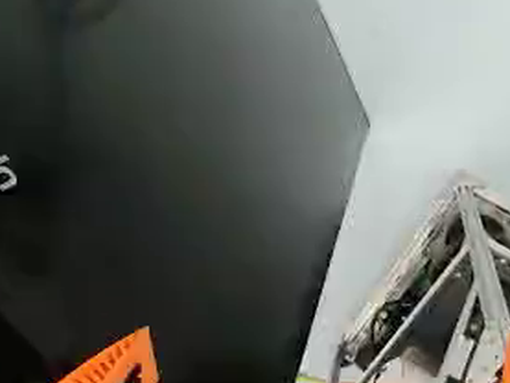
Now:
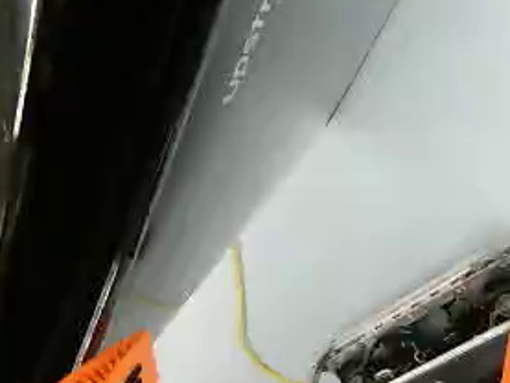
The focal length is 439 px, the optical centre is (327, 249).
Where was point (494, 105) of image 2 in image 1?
[387, 64]
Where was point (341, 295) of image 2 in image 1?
[336, 290]
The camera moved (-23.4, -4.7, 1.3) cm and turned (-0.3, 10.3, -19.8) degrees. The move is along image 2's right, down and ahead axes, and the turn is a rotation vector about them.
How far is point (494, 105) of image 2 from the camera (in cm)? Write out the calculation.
Match in image 1: (387, 64)
Lens distortion: small
With the camera's turn undone = (387, 64) rotated by (0.3, -10.3, 19.8) degrees = (368, 83)
Shift in x = 368 − 494 = -126 px
Pixels from centre = 368 − 327 = 41 px
Depth = (focal length × move right − pixels from centre × move ahead) / shift = (439 × (-23.4) − 41 × 1.3) / (-126) = (-10272.6 − 53.3) / (-126) = -10325.9 / (-126) = 82.0 cm
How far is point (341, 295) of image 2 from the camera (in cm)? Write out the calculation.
Match in image 1: (336, 290)
Lens distortion: small
With the camera's turn undone = (336, 290) rotated by (0.3, -10.3, 19.8) degrees = (244, 275)
Shift in x = 244 − 341 = -97 px
Pixels from centre = 244 − 327 = -83 px
Depth = (focal length × move right − pixels from centre × move ahead) / shift = (439 × (-23.4) − (-83) × 1.3) / (-97) = (-10272.6 − (-107.9)) / (-97) = -10164.7 / (-97) = 104.8 cm
